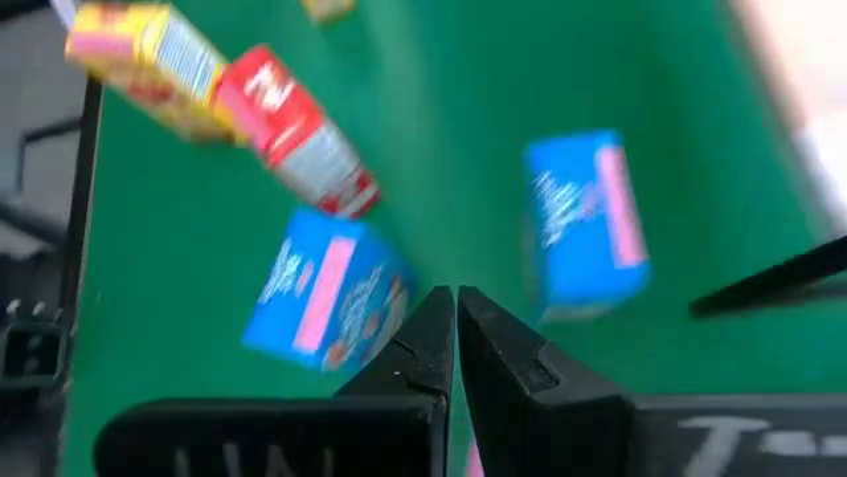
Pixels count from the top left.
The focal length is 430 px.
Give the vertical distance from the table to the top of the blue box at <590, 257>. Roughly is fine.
It reaches 0.12 m.
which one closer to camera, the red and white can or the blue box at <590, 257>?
the blue box
